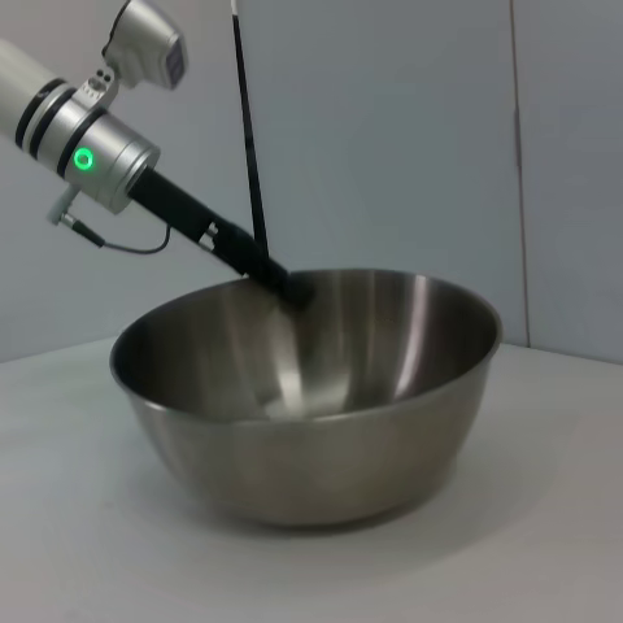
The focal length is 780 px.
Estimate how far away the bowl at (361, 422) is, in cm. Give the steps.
True size ≈ 18.7 cm
Edge pixels: (140, 420), (485, 377)
Apparent size = √((485 - 140)² + (420 - 377)²) = 348 px
Distance from the camera = focal length × true size / apparent size = 780 × 18.7 / 348 = 41.9 cm
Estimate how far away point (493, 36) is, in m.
0.664
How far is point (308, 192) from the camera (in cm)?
97.1
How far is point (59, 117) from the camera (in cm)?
55.0
